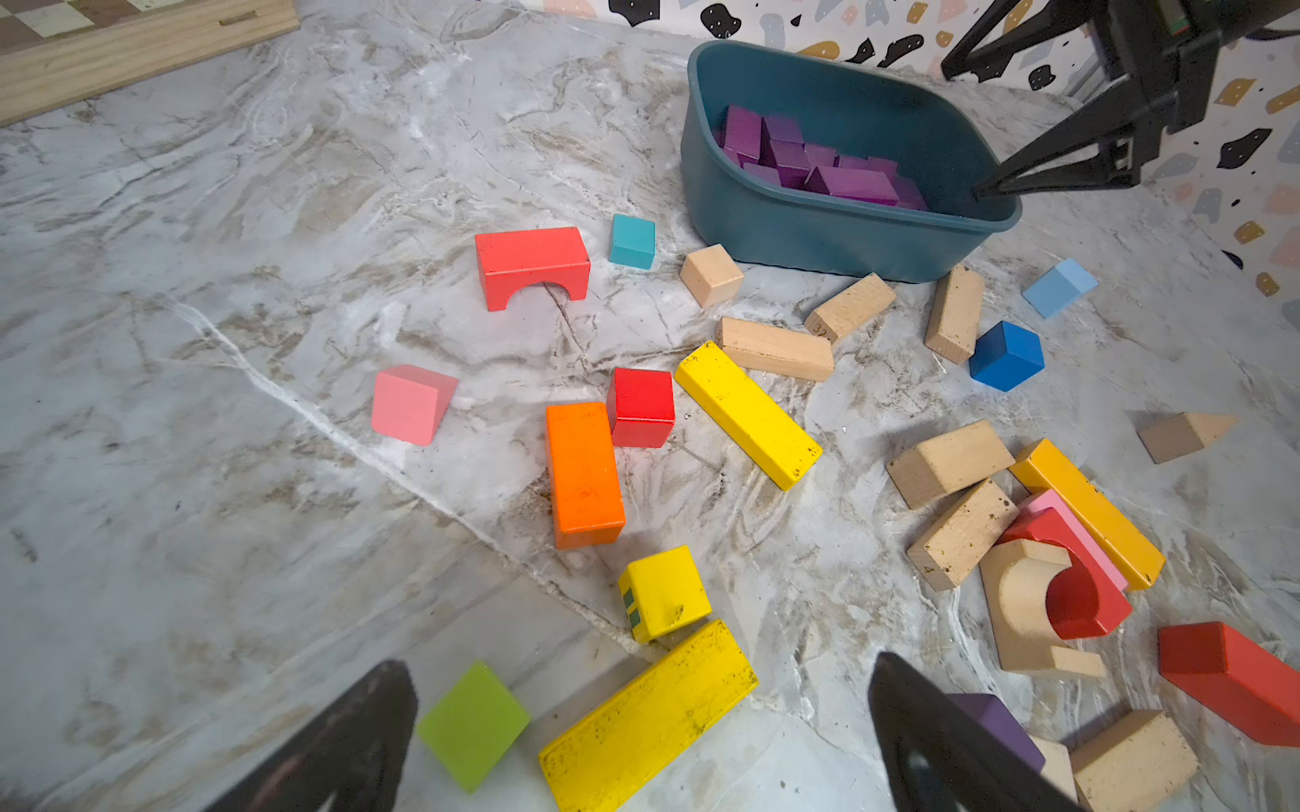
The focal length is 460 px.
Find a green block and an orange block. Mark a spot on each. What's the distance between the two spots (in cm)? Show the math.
Green block: at (476, 723), depth ≈ 16.8 cm
Orange block: at (584, 492), depth ≈ 19.5 cm
Difference across the image ≈ 8.3 cm
Depth difference = 19.5 − 16.8 = 2.7 cm
Straight-line distance = √(difference across the image² + depth difference²) = √(8.3² + 2.7²) = 8.7 cm
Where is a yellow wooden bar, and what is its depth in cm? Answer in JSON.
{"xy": [1045, 471], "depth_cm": 28.3}
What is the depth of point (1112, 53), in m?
0.265
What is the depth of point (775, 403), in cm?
25.5
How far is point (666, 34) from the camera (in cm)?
44.3
